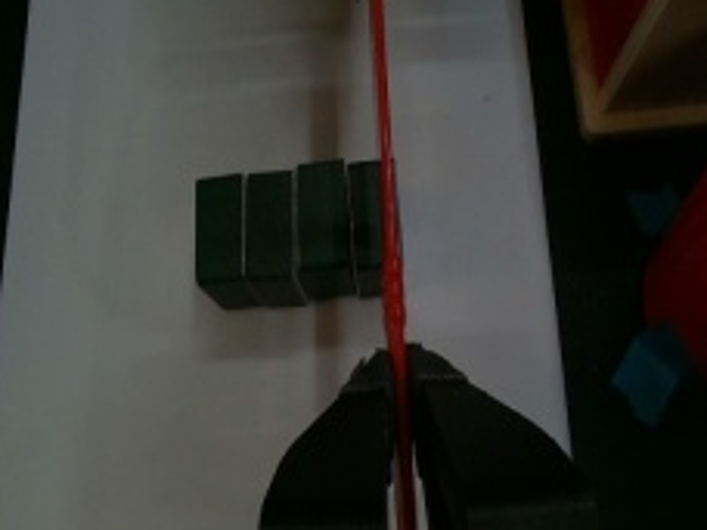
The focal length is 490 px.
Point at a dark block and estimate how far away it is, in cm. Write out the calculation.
Position in the image: (271, 240)
Endpoints: (246, 243), (295, 237)
Span in the image = √((295 - 246)² + (243 - 237)²) = 49 px
True span ≈ 2.0 cm
Distance from the camera = focal length × true span / span in the image = 490 × 2.0 / 49 = 20.0 cm
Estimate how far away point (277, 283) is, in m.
0.20
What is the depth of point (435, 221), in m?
0.24
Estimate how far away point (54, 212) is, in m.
0.24
